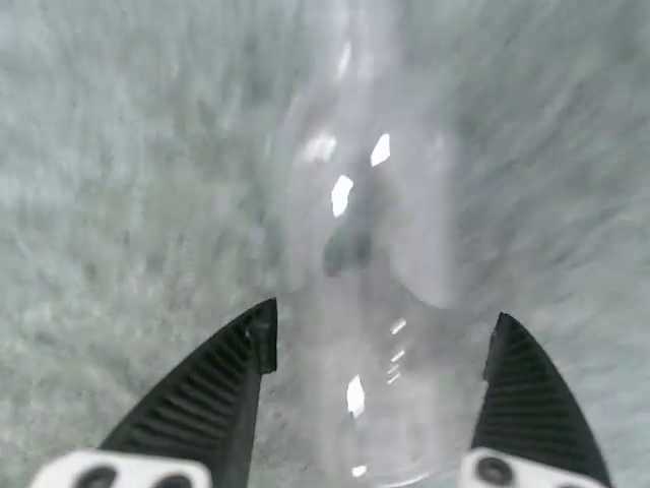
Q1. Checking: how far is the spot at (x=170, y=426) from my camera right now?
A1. I'd estimate 8.3 centimetres.

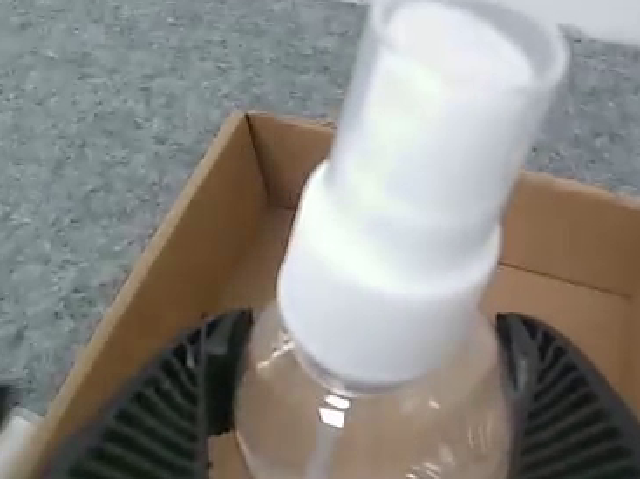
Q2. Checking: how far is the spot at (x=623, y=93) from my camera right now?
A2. I'd estimate 33.0 centimetres.

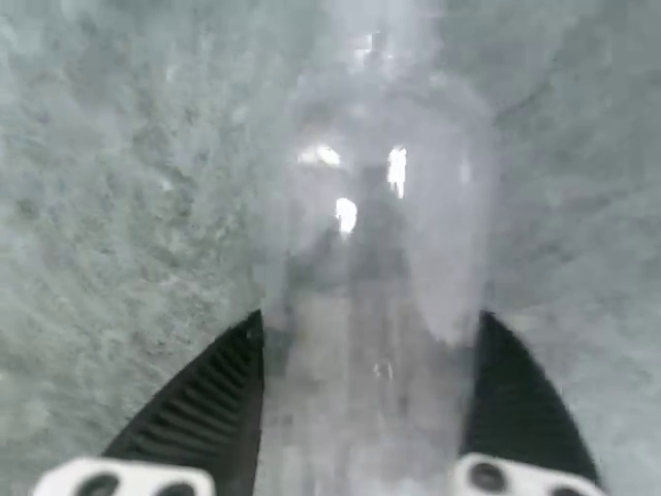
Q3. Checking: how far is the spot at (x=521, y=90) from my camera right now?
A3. I'd estimate 10.3 centimetres.

